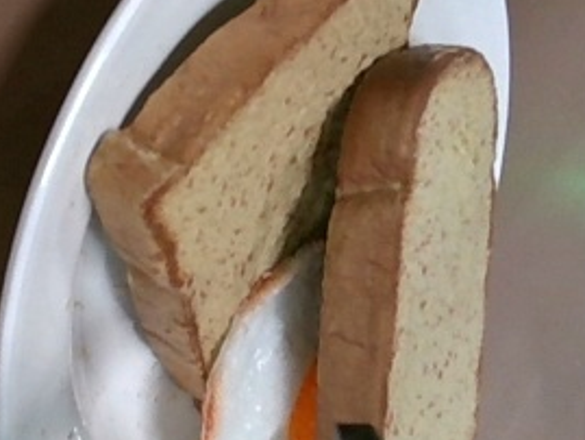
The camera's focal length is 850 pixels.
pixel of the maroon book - Not in frame.
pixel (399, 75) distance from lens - 8.3 inches.
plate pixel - (120, 321)
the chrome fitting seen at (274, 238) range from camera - Can't see any chrome fitting.
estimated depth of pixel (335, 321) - 8.4 inches.
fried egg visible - YES.
